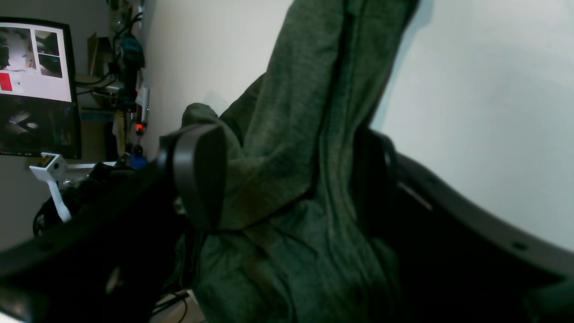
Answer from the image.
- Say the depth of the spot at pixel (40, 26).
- 70.6 centimeters.
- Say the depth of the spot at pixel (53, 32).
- 71.9 centimeters.
